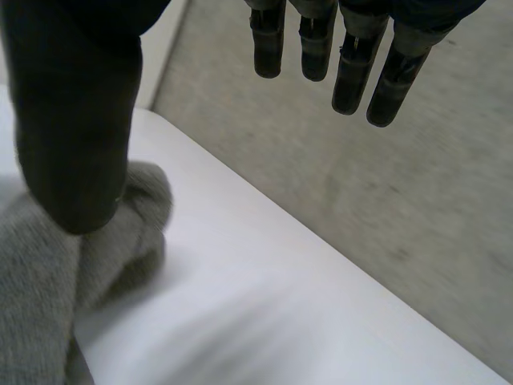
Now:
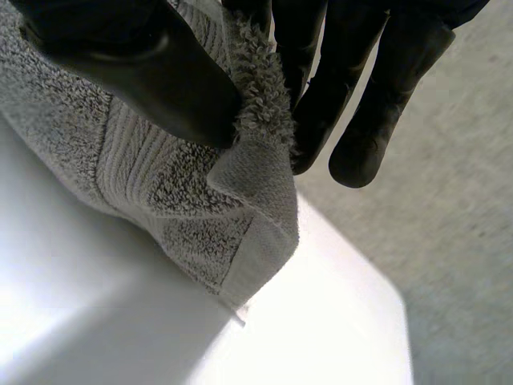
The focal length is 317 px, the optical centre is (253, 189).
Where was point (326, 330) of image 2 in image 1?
out of view
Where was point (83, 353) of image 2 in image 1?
out of view
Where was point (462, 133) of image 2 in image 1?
out of view
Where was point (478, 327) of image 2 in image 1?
out of view
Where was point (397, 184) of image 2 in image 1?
out of view
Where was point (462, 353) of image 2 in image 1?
out of view
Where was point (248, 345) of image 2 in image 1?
out of view
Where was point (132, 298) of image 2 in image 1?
out of view
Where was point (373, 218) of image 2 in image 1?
out of view
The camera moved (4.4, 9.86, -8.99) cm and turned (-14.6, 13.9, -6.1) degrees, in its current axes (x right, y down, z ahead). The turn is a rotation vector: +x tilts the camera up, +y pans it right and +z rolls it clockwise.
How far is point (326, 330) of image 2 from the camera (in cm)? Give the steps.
In image 1: out of view, so can't triangulate
Estimated depth ≈ 43.4 cm
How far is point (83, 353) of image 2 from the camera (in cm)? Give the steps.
In image 1: out of view, so can't triangulate
Estimated depth ≈ 22.6 cm
